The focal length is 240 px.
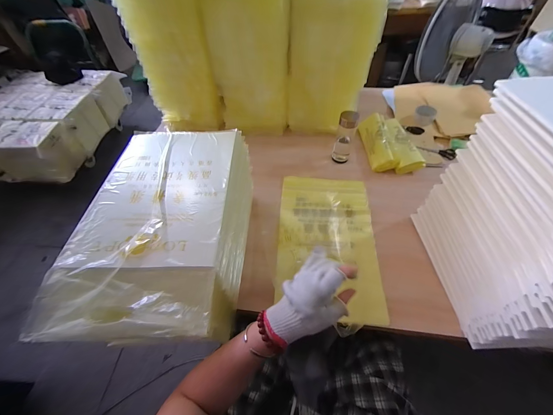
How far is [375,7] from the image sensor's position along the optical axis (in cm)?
71.7

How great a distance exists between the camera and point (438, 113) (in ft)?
3.52

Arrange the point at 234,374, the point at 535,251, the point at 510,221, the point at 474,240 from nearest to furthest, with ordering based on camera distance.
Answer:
the point at 234,374
the point at 535,251
the point at 510,221
the point at 474,240

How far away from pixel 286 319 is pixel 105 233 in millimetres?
373

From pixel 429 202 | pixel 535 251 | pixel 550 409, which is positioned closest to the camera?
pixel 535 251

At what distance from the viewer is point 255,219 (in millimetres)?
773

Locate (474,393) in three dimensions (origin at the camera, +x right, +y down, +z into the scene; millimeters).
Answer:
(940, 885, 1126)

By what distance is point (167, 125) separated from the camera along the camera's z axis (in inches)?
44.49

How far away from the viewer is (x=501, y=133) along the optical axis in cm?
45.2

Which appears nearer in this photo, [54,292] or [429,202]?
[54,292]

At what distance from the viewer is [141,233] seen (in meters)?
0.43

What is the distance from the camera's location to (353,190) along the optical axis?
2.715ft

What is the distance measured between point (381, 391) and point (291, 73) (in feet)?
3.33

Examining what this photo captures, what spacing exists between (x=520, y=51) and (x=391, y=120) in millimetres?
635

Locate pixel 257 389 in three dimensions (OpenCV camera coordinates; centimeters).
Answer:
(-4.2, 39.9, 51.9)

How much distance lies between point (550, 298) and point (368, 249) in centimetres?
38.4

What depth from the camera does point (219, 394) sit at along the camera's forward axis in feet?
1.12

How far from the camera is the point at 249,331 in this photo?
0.35 metres

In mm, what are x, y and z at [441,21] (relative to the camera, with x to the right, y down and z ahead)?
(855, -963, 1223)

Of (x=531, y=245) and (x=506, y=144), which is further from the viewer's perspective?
(x=506, y=144)

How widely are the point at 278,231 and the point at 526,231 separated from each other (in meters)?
0.54

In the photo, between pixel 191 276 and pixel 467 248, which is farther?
pixel 467 248

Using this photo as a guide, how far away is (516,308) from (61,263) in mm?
772
